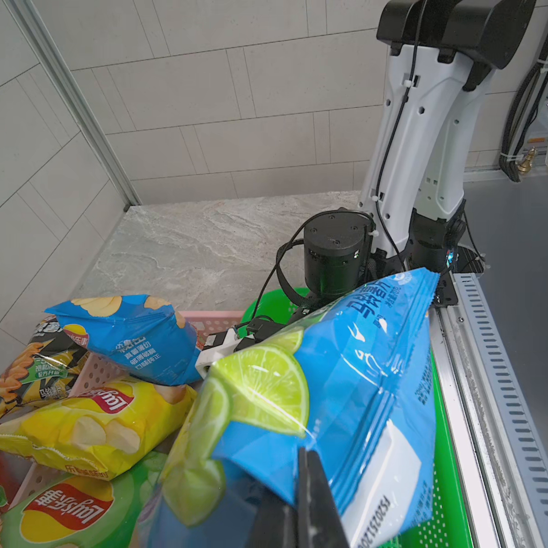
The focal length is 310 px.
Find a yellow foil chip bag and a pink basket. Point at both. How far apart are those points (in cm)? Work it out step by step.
Yellow foil chip bag: at (89, 434), depth ≈ 31.7 cm
Pink basket: at (211, 322), depth ≈ 49.7 cm
Difference in the image plane ≈ 11.3 cm
Depth difference = 49.7 - 31.7 = 18.0 cm
Total distance = √(difference in the image plane² + depth difference²) = √(11.3² + 18.0²) = 21.3 cm
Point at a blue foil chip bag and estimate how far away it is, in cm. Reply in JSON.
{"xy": [132, 328], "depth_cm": 37.3}
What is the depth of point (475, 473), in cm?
38.5
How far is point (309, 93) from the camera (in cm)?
67.2
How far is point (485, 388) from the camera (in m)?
0.445
